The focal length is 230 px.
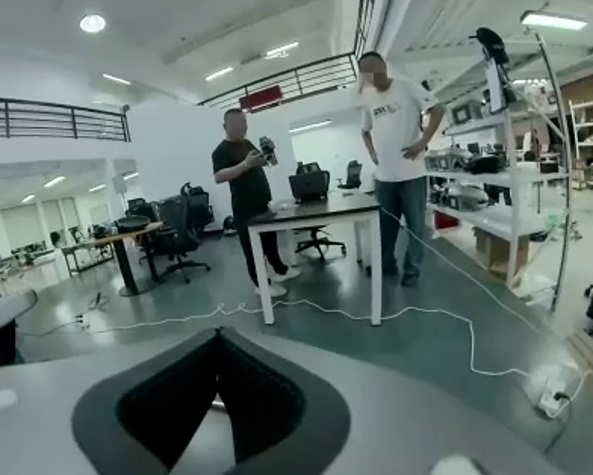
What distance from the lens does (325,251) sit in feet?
9.629

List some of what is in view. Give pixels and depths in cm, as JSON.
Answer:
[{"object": "table", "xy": [321, 211], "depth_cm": 140.0}]

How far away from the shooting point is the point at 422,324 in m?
1.400

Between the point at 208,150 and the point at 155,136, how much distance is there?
1509mm

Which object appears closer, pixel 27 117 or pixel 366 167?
pixel 27 117

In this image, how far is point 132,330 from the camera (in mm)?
1516

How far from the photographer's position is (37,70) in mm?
2091

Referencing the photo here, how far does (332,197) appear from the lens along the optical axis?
1.998 metres

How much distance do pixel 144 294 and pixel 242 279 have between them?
1178 millimetres

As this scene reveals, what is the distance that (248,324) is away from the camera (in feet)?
5.291

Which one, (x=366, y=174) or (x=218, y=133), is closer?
(x=218, y=133)

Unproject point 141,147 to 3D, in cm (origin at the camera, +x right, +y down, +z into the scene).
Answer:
(-365.7, -222.7, 442.1)

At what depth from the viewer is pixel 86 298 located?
2076 millimetres

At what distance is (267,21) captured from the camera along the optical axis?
5322 millimetres

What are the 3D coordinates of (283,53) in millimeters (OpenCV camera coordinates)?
(-39, -6697, 7105)

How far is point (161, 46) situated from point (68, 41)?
280.3cm

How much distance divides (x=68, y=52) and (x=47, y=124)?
233.8 cm
